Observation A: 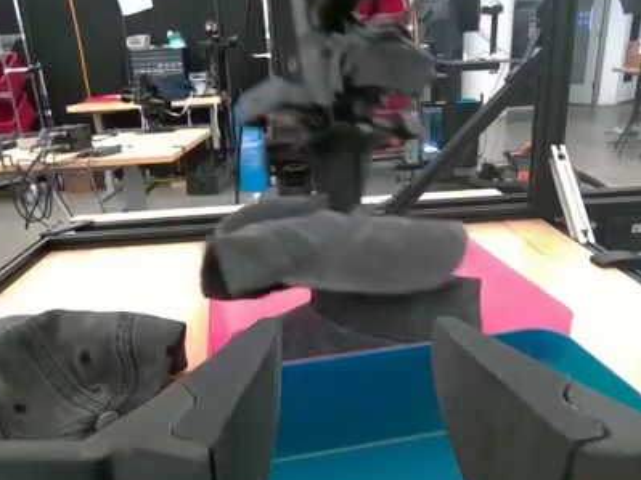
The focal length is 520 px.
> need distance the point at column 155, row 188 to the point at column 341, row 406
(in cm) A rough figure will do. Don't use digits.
Two hundred sixty-nine centimetres
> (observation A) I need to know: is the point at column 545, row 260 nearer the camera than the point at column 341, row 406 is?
Nope
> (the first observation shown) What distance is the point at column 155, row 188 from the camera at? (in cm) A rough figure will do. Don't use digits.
Two hundred eighty-three centimetres
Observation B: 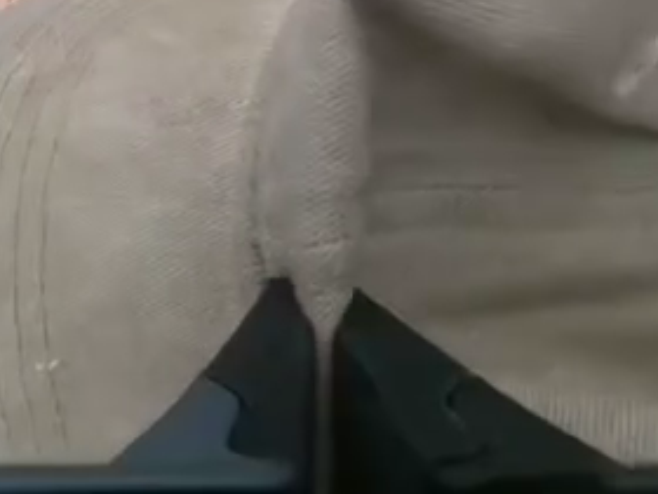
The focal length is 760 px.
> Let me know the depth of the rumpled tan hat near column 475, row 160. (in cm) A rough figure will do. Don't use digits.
Thirteen centimetres
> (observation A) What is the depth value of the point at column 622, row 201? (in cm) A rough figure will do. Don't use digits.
Seventy-eight centimetres
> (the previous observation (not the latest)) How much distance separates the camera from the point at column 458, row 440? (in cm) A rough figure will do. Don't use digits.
Nine centimetres
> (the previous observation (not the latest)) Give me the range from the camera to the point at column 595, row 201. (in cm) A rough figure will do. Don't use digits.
Seventy-eight centimetres
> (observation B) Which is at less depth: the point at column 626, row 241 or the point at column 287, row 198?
The point at column 287, row 198
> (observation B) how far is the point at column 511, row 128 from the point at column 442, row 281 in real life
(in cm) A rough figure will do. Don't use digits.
Three centimetres
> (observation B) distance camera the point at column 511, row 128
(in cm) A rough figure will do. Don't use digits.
Thirteen centimetres
